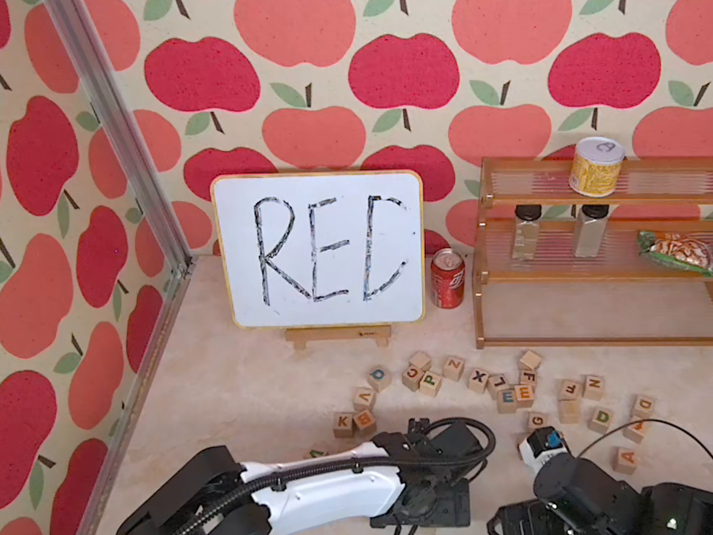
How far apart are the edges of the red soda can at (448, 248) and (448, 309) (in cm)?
12.2
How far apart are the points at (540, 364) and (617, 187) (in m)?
0.332
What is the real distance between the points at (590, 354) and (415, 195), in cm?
43.6
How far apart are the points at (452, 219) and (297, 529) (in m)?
0.796
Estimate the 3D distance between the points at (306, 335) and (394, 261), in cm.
20.7
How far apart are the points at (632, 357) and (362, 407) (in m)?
0.505
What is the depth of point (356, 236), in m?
0.987
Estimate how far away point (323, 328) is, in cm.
104.1
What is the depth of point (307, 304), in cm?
103.5
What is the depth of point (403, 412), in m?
0.995
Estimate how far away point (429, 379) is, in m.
1.007
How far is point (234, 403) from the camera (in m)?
1.011
